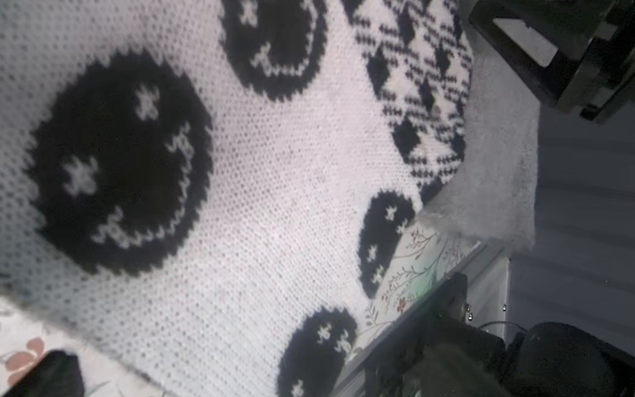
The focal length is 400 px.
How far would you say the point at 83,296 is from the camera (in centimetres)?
10.8

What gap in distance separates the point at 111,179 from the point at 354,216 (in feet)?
0.432

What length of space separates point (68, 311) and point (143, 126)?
52 millimetres

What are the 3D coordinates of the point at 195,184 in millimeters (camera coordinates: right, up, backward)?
(-42, 4, -132)

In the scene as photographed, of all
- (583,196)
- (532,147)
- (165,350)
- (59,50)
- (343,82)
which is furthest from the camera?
(583,196)

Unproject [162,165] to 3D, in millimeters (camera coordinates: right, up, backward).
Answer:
(-49, 10, -120)

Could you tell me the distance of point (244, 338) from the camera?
16.7 centimetres

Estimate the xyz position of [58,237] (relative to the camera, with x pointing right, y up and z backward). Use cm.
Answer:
(-6.8, -1.0, -9.7)

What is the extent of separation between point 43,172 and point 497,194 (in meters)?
0.404

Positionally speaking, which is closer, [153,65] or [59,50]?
[59,50]

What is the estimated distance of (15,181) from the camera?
8.7 centimetres

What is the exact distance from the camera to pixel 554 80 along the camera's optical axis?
0.900ft

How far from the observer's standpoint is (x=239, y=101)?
0.460ft

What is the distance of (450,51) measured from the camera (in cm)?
28.3

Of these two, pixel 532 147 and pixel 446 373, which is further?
pixel 532 147

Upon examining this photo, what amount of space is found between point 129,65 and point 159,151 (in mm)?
26

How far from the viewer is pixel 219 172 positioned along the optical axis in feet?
0.459

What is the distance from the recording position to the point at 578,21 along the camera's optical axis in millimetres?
212

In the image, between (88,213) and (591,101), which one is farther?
(591,101)

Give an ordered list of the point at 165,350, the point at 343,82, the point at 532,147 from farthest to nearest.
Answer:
the point at 532,147 → the point at 343,82 → the point at 165,350

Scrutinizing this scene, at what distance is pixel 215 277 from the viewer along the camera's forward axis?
0.148m

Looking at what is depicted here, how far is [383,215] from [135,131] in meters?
0.156

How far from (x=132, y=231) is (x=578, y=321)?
67.6cm
